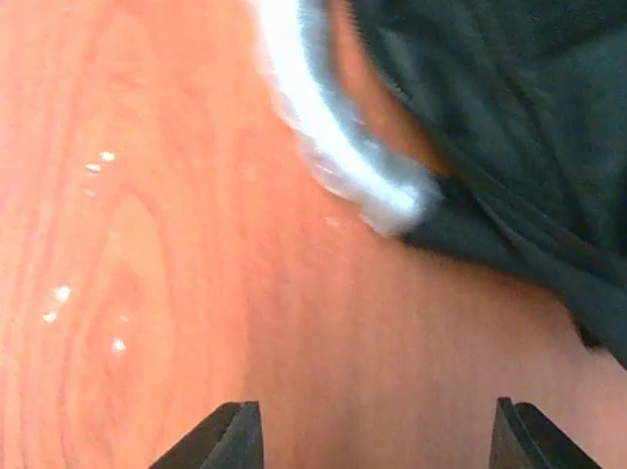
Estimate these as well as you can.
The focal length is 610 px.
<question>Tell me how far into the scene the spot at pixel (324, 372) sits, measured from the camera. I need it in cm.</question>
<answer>Somewhere near 18.3 centimetres.</answer>
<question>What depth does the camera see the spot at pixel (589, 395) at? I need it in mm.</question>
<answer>214 millimetres from the camera.</answer>
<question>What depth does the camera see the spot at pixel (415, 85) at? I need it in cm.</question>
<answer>About 16.3 centimetres from the camera.</answer>
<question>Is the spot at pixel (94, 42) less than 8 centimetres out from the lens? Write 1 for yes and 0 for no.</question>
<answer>0</answer>
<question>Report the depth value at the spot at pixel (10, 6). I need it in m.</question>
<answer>Approximately 0.159 metres.</answer>
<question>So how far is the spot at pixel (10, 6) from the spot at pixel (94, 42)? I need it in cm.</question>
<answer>Somewhere around 2.1 centimetres.</answer>
